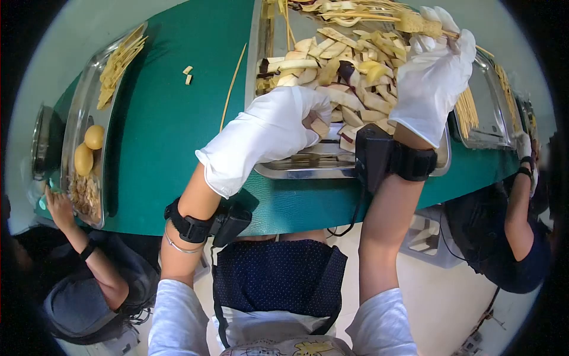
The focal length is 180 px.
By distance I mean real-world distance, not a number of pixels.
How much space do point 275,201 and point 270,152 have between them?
0.387ft

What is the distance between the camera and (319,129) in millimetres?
207

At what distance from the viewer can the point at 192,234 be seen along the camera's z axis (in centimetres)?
17.9

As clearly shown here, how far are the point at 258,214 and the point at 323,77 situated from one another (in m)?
0.223

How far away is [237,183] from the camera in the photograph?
0.166m

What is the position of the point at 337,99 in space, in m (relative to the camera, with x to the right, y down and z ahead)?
(0.076, -0.111, 0.234)

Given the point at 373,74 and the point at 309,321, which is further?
the point at 309,321

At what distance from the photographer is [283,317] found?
32.9cm

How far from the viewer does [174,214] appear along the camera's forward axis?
17.4cm

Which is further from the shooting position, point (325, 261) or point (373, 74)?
point (325, 261)

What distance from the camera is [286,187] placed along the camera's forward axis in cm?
26.2

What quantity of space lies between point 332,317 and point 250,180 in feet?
1.373

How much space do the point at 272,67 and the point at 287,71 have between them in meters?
0.025

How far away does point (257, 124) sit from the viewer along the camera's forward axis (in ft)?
0.494

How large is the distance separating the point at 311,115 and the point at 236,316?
458 mm

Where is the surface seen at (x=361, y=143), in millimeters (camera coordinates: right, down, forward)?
(77, -34, 167)

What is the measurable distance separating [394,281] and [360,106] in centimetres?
27.0

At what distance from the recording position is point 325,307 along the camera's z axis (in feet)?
1.207

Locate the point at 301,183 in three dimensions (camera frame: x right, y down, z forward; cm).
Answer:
(2.6, 0.7, 26.2)

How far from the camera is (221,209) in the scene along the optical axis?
8.74 inches
